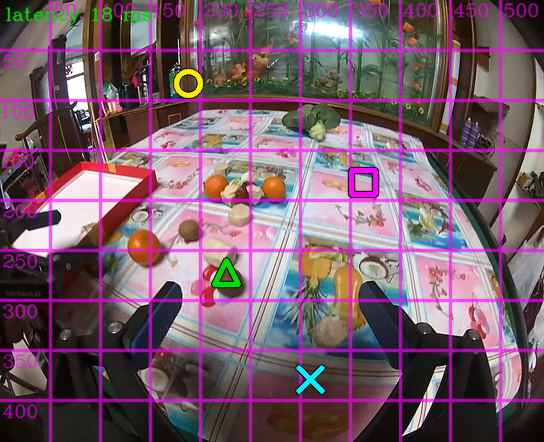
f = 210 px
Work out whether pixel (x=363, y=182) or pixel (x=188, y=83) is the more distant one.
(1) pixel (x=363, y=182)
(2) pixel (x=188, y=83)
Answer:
2
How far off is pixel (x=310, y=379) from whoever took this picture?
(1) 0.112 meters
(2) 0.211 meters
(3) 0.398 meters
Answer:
1
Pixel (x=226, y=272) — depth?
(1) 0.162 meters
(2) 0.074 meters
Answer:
1
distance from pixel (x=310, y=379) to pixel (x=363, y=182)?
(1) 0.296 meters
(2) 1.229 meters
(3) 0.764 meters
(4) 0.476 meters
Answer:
1
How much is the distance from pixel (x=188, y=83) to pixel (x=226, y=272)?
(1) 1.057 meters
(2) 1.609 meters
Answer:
2
